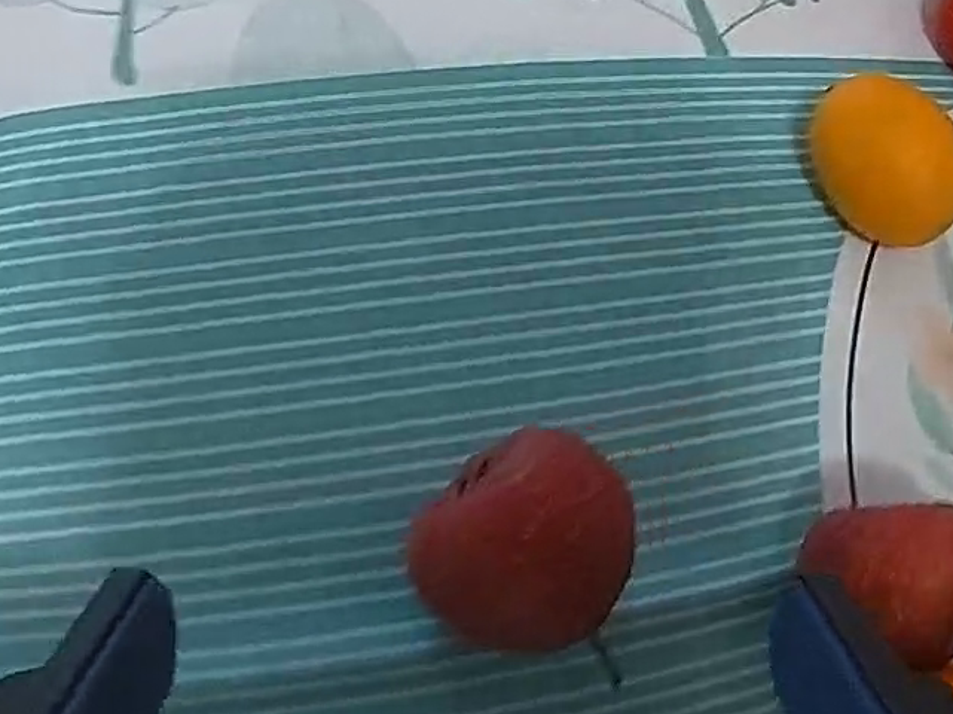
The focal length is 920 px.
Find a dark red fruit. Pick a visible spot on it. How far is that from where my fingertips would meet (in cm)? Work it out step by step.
Where the fingertips would meet: pixel (459, 581), depth ≈ 13.1 cm
Dark red fruit: pixel (522, 537), depth ≈ 12.0 cm
Ahead = object depth - fingertip depth = 12.0 - 13.1 = -1.1 cm
Right of the fingertips ≈ 0.8 cm
Down from the fingertips ≈ -0.9 cm
Total distance = sqrt(ahead^2 + right^2 + down^2) = sqrt((-1.1)^2 + 0.8^2 + (-0.9)^2) = 1.6 cm
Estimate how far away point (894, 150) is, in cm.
16.0
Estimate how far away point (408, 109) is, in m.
0.176
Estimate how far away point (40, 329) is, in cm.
15.0
